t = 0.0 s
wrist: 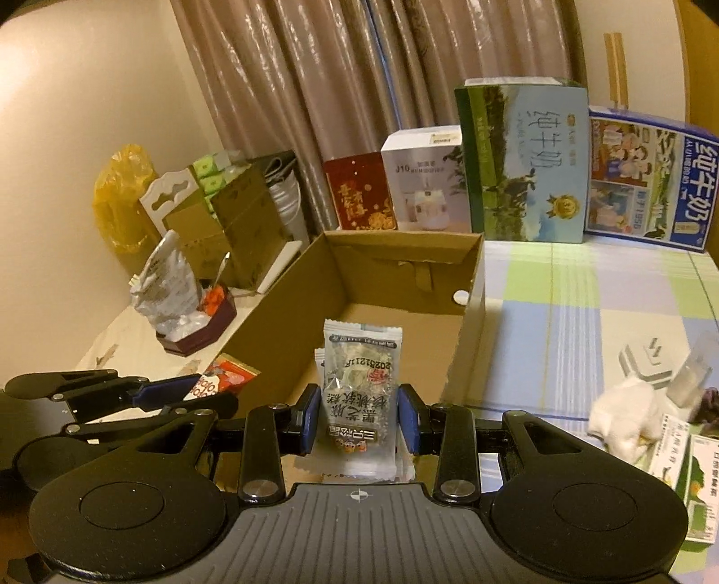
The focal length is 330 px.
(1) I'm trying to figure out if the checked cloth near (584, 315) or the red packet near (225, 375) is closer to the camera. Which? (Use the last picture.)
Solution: The red packet.
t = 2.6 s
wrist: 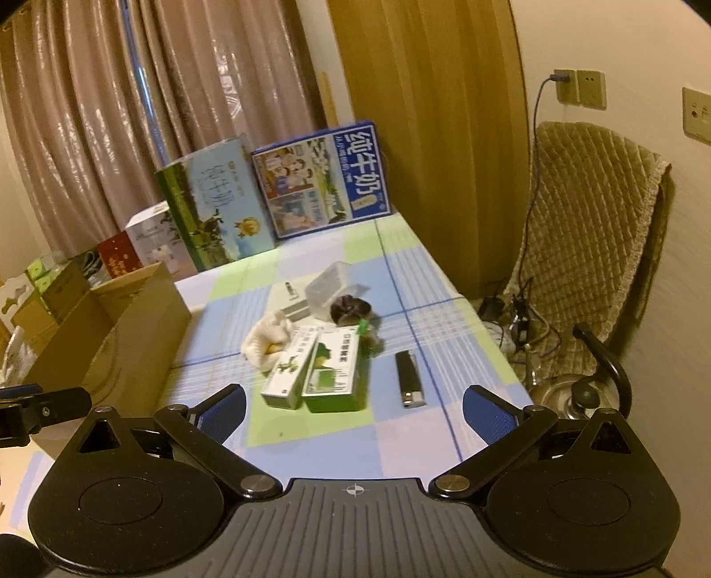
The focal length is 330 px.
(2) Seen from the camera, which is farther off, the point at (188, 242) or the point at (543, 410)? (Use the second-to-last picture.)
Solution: The point at (188, 242).
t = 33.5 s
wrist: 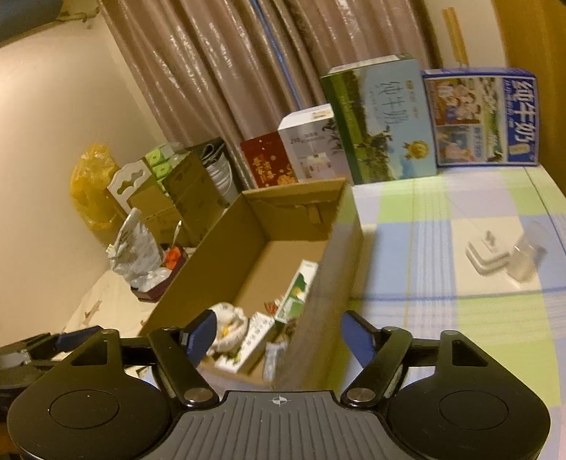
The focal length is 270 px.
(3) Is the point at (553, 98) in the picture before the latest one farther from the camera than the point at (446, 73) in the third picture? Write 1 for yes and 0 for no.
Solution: 1
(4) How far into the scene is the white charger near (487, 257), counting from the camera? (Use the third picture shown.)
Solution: 12.8 in.
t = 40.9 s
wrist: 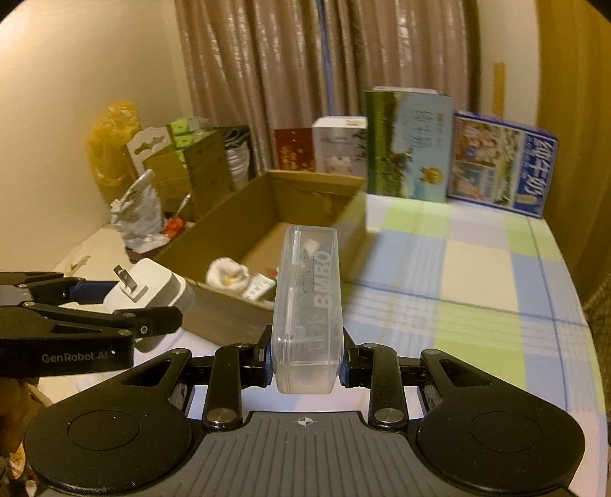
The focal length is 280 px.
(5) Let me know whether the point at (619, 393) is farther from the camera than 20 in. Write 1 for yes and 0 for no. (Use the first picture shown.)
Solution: 0
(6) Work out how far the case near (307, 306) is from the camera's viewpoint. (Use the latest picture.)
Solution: 4.4 in.
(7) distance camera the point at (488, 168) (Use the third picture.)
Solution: 20.2 in.
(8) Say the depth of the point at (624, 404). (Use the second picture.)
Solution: 12.2 in.
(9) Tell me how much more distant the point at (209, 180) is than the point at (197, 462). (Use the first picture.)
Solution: 47.8 in.
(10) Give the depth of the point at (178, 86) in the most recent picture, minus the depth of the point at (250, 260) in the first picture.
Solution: 16.9 in.
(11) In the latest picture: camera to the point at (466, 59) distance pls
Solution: 38.9 in.
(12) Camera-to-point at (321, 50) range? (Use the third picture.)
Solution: 48.1 in.
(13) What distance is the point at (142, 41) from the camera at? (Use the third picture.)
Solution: 54.7 in.
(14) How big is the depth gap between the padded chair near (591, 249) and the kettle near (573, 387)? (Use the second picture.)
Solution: 7.5 in.
